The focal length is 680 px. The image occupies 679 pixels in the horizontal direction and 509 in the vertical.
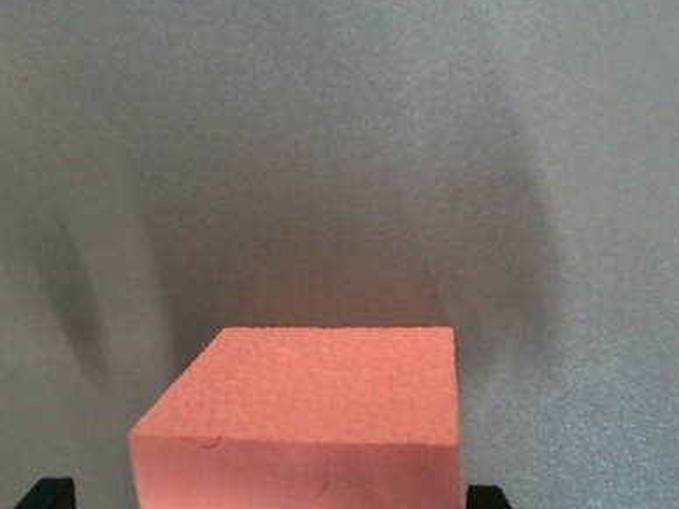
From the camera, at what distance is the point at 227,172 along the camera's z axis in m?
0.170

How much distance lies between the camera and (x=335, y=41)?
160mm

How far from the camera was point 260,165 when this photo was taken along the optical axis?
0.169 m

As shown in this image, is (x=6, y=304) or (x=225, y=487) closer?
(x=225, y=487)

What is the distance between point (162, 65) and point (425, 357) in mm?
95

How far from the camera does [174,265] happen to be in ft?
0.582

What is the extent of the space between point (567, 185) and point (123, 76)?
0.364 ft

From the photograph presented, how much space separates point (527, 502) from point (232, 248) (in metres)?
0.101

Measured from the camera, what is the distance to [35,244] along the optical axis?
0.181 m

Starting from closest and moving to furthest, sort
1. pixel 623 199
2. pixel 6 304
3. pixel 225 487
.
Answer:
pixel 225 487
pixel 623 199
pixel 6 304

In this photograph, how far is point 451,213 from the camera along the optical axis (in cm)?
16.5

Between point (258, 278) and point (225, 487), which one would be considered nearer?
point (225, 487)

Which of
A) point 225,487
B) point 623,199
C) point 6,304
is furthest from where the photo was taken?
point 6,304

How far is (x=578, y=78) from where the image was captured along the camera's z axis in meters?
0.155

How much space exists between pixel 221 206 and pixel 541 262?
0.262ft

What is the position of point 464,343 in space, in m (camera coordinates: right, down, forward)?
(0.031, 0.022, 0.171)

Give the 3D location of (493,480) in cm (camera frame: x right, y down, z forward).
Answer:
(4.0, 5.9, 17.8)

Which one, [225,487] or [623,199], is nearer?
[225,487]

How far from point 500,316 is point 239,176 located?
0.241 feet

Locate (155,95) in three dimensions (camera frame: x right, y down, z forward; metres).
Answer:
(-0.046, -0.040, 0.168)

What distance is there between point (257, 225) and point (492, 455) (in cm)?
8.5

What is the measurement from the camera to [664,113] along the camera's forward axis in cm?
15.4

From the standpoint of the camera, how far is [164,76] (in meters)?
0.167
